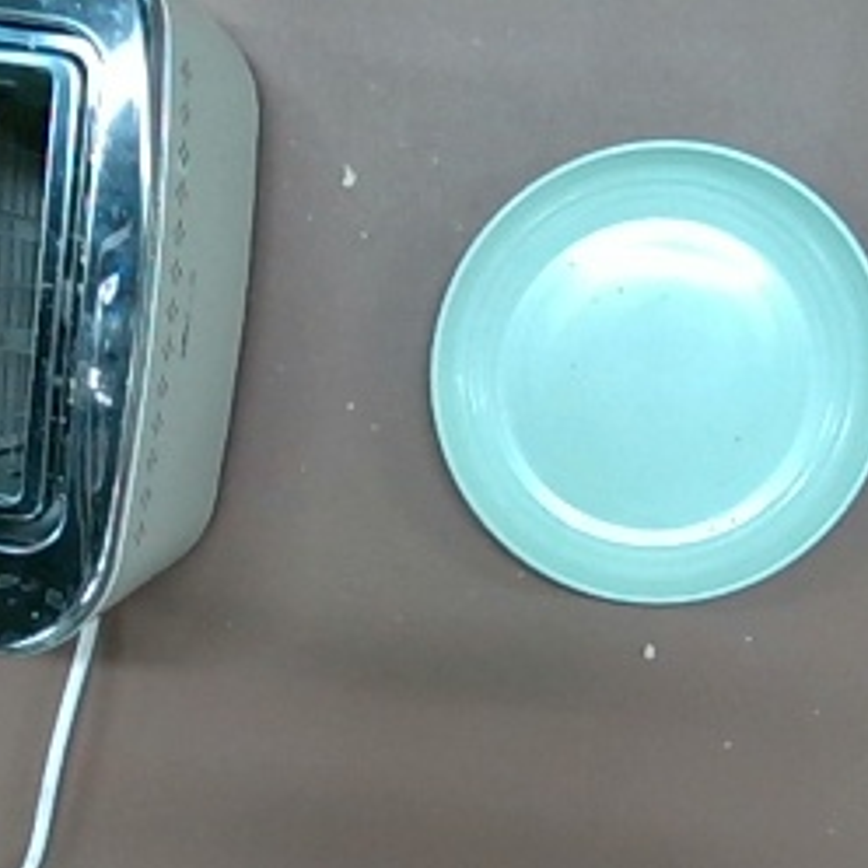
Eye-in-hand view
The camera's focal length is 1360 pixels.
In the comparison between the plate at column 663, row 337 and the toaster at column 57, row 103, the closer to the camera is the toaster.
